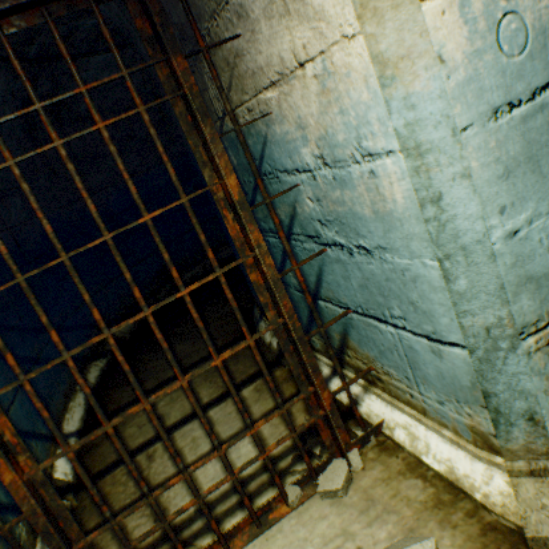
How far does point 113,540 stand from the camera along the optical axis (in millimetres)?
2060

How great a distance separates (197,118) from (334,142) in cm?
47

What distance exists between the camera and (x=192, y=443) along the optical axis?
2521 mm

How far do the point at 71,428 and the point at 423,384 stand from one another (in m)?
2.55

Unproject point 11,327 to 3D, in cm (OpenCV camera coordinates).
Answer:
(-193, 38, 293)

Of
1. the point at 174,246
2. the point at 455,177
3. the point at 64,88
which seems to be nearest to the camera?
the point at 455,177

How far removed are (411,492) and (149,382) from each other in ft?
7.50

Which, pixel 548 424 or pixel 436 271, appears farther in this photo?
pixel 548 424

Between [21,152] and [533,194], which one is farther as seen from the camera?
[21,152]

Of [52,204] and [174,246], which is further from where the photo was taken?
[174,246]

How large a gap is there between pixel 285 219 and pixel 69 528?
4.93 ft

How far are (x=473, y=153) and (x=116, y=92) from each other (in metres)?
4.88

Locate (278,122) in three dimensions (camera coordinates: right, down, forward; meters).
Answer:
(0.01, -0.59, 1.63)

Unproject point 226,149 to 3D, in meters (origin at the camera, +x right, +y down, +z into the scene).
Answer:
(-0.26, -0.67, 2.20)

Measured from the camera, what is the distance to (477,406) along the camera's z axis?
152 cm

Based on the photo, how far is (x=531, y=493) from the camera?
4.83ft

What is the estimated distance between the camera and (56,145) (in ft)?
4.15

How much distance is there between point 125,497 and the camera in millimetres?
2301

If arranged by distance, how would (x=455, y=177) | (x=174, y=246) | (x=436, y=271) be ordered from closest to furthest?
(x=455, y=177), (x=436, y=271), (x=174, y=246)

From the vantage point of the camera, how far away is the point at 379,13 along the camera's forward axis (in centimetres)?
105

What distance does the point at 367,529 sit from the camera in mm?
1688

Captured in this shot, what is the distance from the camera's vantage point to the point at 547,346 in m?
1.39

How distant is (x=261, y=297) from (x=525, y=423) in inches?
37.1
